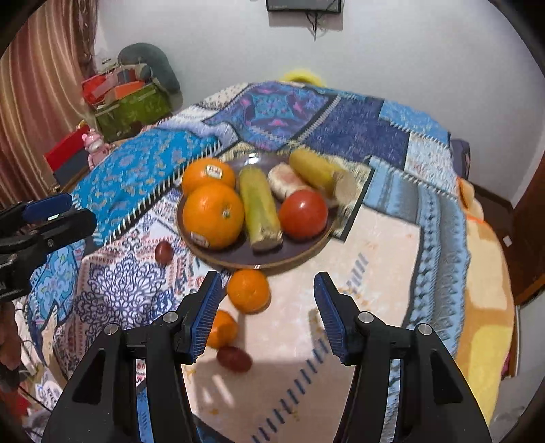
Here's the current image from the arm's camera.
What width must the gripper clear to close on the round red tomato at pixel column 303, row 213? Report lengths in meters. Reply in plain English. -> For the round red tomato at pixel column 303, row 213, the width is 0.047 m.
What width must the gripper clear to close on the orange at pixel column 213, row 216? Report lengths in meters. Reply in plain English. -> For the orange at pixel column 213, row 216, the width is 0.061 m.
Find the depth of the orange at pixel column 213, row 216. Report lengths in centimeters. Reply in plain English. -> The orange at pixel column 213, row 216 sits 18.3 cm from the camera.
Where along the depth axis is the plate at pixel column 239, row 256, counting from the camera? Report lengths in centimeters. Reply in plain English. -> Along the camera's viewing axis, the plate at pixel column 239, row 256 is 20.5 cm out.
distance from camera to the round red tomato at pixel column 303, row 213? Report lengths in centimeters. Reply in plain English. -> Relative to the camera, the round red tomato at pixel column 303, row 213 sits at a depth of 19.1 cm.
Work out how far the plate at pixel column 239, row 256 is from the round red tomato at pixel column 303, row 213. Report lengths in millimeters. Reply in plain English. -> A straight line from the plate at pixel column 239, row 256 to the round red tomato at pixel column 303, row 213 would be 75 mm long.
